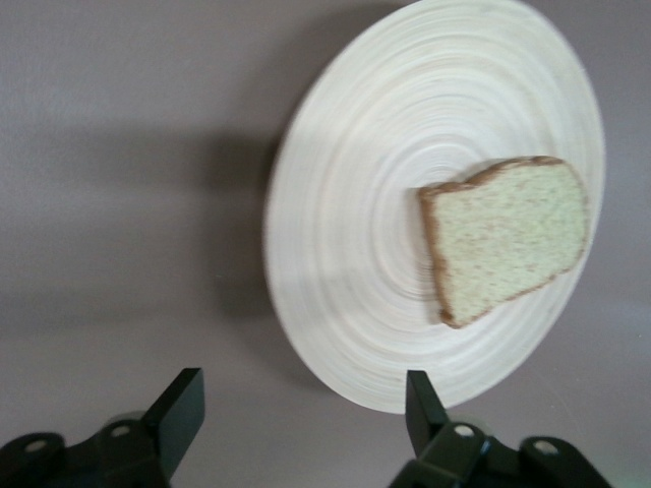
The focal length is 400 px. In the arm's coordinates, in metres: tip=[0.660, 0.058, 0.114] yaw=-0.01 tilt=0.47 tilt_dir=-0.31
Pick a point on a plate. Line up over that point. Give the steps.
Plate: at (366, 225)
Where the gripper would land: (237, 306)
Offset right in the image ≈ 0.093 m
Offset up in the image ≈ 0.050 m
Image right, in the arm's axes = (cos(yaw), sin(yaw)) = (cos(-0.01), sin(-0.01)) = (1.000, -0.010)
Image up, in the arm's axes = (-sin(yaw), cos(yaw)) = (0.010, 1.000)
Move = offset right × image right + offset up × image up = 0.093 × (1.000, -0.010) + 0.050 × (0.010, 1.000) = (0.093, 0.049) m
New position = tip + move = (0.660, 0.058) + (0.093, 0.049) = (0.753, 0.107) m
Length of the move = √(0.093² + 0.049²) = 0.105 m
Lined up before moving (within 0.02 m)? 0.105 ≥ 0.02, so no
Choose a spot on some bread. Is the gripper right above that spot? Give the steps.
Bread: at (506, 239)
Where the gripper would land: (237, 306)
Offset right in the image ≈ 0.212 m
Offset up in the image ≈ 0.031 m
Image right, in the arm's axes = (cos(yaw), sin(yaw)) = (cos(-0.01), sin(-0.01)) = (1.000, -0.010)
Image up, in the arm's axes = (-sin(yaw), cos(yaw)) = (0.010, 1.000)
Move = offset right × image right + offset up × image up = 0.212 × (1.000, -0.010) + 0.031 × (0.010, 1.000) = (0.212, 0.029) m
New position = tip + move = (0.660, 0.058) + (0.212, 0.029) = (0.872, 0.087) m
Length of the move = √(0.212² + 0.029²) = 0.214 m
Lined up (within 0.02 m)? 0.214 ≥ 0.02, so no
